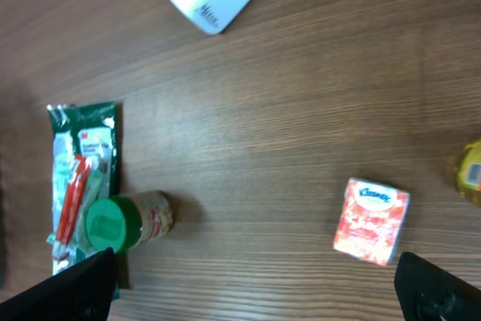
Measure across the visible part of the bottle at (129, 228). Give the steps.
Real size ≈ 6.1 cm
Endpoints: (122, 196), (134, 247)
Size in the image = √((134 − 122)² + (247 − 196)²) = 52 px
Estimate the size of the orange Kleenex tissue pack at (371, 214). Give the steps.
Real size ≈ 7.4 cm
Endpoints: (359, 257), (380, 185)
Size in the image = √((380 − 359)² + (257 − 185)²) = 75 px
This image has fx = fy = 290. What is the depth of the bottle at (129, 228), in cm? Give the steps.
Distance from the camera = focal length × real size / size in the image = 290 × 6.1 / 52 = 34.0 cm
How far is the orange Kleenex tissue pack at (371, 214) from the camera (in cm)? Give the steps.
Distance from the camera = focal length × real size / size in the image = 290 × 7.4 / 75 = 28.6 cm
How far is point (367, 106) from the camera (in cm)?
29.9
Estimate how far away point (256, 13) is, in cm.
34.4
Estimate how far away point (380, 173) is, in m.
0.29
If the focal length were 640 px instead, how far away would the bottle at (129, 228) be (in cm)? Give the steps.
Distance from the camera = focal length × real size / size in the image = 640 × 6.1 / 52 = 75.1 cm
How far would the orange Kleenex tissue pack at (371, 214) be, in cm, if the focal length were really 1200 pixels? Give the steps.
Distance from the camera = focal length × real size / size in the image = 1200 × 7.4 / 75 = 118.4 cm
